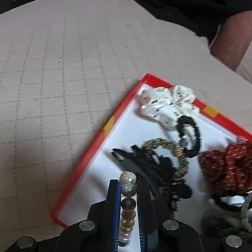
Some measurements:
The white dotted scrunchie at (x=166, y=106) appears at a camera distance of 0.269 m.
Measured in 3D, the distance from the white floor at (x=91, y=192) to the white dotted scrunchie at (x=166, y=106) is 0.149 m.
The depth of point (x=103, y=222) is 0.082 m.
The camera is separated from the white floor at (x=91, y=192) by 0.205 m.
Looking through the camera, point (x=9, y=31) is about 0.371 m away.
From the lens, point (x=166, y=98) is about 0.280 m away.
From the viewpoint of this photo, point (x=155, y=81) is 0.329 m away.
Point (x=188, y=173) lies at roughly 0.254 m from the camera.
